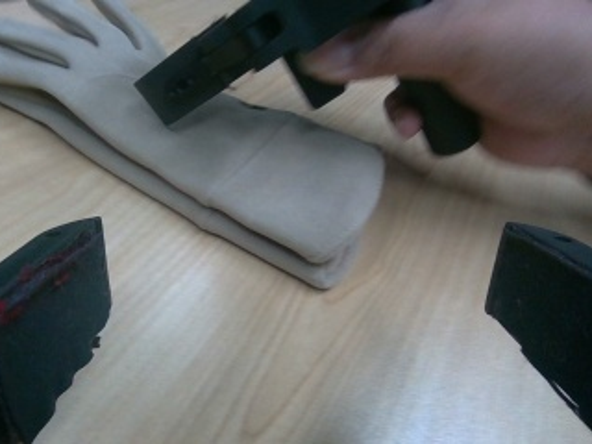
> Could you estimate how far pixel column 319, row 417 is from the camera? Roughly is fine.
The camera is separated from pixel column 319, row 417 by 13 cm.
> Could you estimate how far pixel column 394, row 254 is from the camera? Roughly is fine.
The camera is separated from pixel column 394, row 254 by 18 cm.
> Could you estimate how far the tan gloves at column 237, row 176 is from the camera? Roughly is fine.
The camera is separated from the tan gloves at column 237, row 176 by 18 cm.
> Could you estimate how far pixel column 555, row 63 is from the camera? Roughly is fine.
The camera is separated from pixel column 555, row 63 by 15 cm.
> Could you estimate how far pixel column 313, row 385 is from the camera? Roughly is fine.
The camera is separated from pixel column 313, row 385 by 13 cm.
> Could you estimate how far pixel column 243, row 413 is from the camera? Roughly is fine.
The camera is separated from pixel column 243, row 413 by 12 cm.
